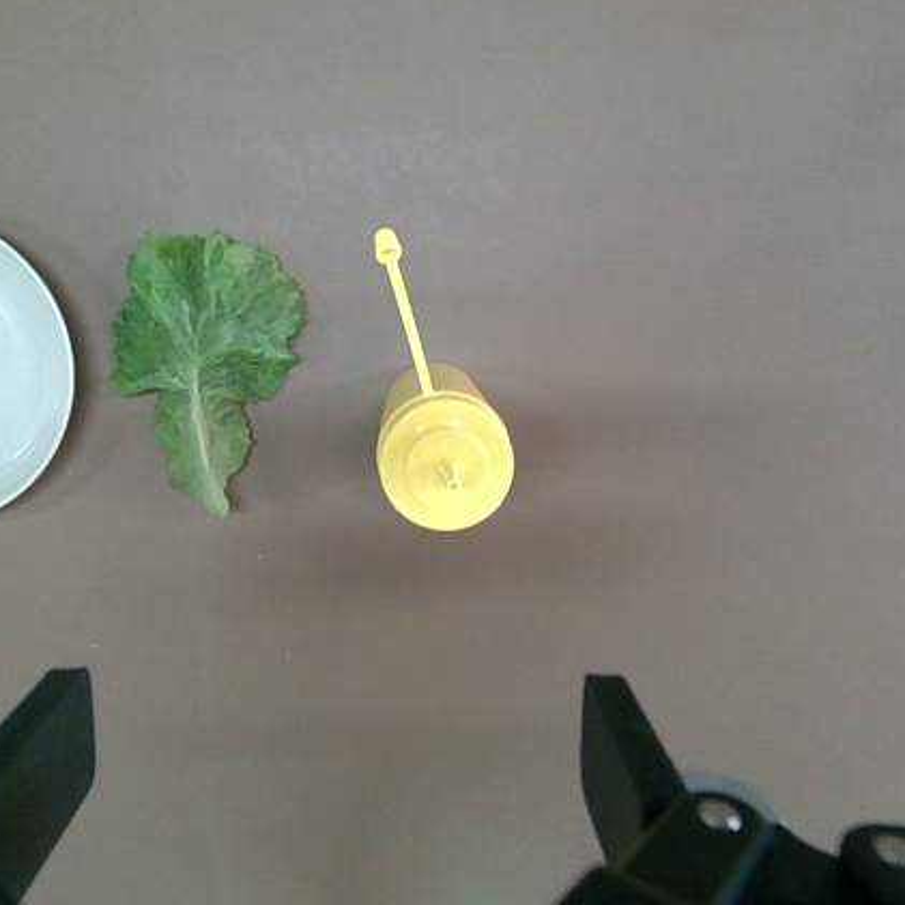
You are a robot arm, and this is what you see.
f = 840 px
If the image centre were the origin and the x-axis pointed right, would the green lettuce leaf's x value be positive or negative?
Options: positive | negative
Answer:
negative
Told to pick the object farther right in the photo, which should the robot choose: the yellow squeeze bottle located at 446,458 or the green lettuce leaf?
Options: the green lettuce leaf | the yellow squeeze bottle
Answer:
the yellow squeeze bottle
